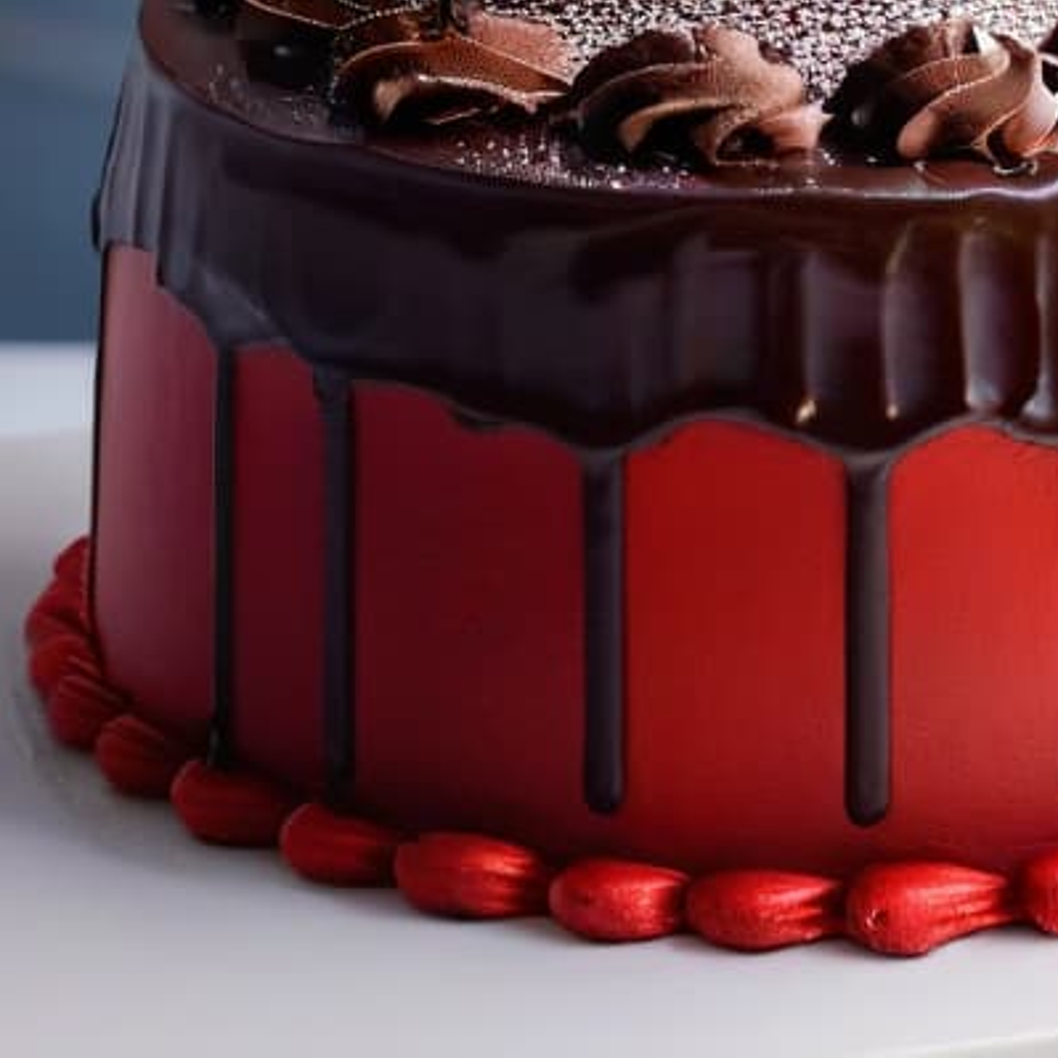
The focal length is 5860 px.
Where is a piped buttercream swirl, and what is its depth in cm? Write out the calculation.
Pixel: (693, 102)
Endpoints: (568, 94), (818, 107)
Apparent size = sqrt((818 - 568)^2 + (107 - 94)^2) = 250 px
Physical size: about 3.1 cm
Distance from the camera = focal length * physical size / apparent size = 5860 * 3.1 / 250 = 72.7 cm
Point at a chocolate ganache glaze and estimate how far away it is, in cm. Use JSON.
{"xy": [836, 226], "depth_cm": 70.9}
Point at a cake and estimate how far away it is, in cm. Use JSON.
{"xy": [820, 375], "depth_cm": 71.2}
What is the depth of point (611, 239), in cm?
71.1
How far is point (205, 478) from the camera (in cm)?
75.9
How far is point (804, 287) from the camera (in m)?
0.710
